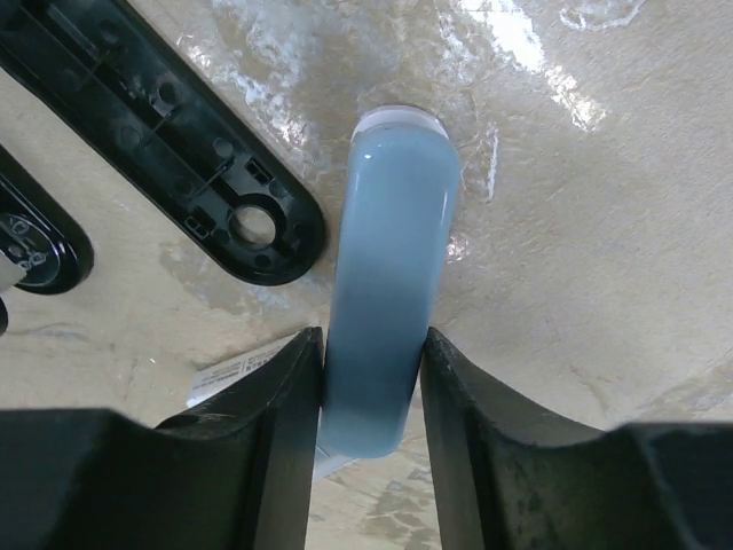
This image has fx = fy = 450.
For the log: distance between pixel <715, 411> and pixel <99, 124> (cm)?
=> 27.1
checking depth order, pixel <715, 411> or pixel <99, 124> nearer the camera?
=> pixel <99, 124>
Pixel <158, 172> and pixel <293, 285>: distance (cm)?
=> 6.0
